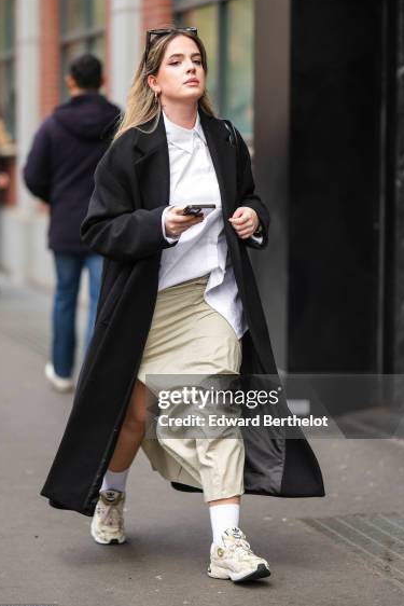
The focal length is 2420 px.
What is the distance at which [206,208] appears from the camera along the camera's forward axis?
8348mm

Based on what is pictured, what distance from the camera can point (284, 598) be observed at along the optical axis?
8237mm

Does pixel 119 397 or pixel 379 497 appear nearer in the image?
pixel 119 397

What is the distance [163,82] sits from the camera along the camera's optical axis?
340 inches

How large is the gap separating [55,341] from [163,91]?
22.1 feet

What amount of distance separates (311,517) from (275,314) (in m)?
3.37

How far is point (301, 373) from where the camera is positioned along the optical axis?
43.9ft

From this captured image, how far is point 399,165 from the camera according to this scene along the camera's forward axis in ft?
43.3

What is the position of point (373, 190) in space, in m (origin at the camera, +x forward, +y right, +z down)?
(13.49, 0.95, -0.63)

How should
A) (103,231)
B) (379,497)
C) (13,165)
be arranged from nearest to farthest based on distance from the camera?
(103,231)
(379,497)
(13,165)

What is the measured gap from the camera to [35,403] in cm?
1472

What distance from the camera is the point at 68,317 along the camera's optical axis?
15.2 m

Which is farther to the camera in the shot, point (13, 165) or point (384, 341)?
point (13, 165)

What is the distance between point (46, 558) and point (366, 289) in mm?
4854

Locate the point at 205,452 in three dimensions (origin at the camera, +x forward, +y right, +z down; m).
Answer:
(8.47, 0.01, 0.52)

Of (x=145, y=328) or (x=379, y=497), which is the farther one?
(x=379, y=497)

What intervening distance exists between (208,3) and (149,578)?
35.3ft

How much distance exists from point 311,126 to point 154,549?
434 cm

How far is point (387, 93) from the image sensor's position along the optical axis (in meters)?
13.4

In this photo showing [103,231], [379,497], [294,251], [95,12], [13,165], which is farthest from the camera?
[13,165]

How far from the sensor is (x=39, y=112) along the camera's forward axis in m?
27.6

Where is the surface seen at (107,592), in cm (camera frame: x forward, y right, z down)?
(836, -33, 100)

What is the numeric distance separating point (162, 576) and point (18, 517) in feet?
5.16
